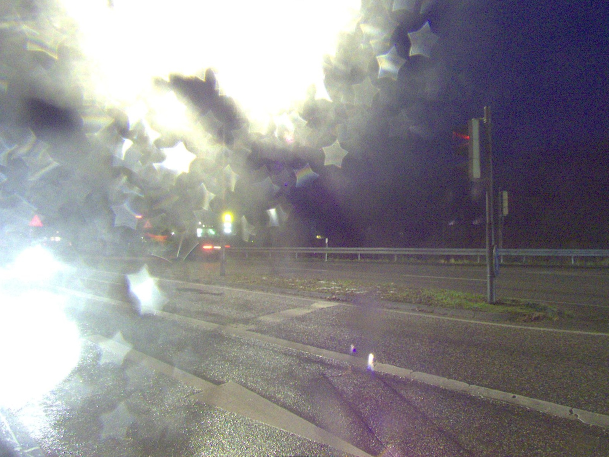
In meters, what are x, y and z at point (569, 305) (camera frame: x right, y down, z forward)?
(4.92, 1.40, 7.10)

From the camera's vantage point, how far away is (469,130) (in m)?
7.30

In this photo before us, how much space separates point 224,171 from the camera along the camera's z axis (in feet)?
40.5

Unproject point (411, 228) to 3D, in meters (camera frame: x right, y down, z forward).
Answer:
(7.04, -0.01, 25.06)

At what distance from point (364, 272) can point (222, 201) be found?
5.89 meters

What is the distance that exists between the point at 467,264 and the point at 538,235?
23.5 feet

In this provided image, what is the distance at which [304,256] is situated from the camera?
26317mm

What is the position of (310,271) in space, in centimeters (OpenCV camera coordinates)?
(25, 164, 1479)

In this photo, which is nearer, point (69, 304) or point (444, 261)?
point (69, 304)

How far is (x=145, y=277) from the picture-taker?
1342 centimetres

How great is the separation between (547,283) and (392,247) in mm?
12927

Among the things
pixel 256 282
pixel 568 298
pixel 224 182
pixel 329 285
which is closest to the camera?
pixel 568 298

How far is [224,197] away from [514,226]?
22.2 metres

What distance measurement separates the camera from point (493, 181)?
713 cm

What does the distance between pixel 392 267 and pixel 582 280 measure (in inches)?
278

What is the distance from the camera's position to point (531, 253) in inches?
702

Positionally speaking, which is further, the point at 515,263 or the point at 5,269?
the point at 515,263

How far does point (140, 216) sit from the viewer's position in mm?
31902

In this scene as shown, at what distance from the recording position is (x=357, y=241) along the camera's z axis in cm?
2408

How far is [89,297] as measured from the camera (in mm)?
8868

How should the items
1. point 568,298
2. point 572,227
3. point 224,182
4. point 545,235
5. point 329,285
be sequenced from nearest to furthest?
point 568,298
point 329,285
point 224,182
point 572,227
point 545,235

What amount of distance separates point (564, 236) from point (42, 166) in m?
32.9

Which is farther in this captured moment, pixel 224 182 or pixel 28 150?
pixel 28 150
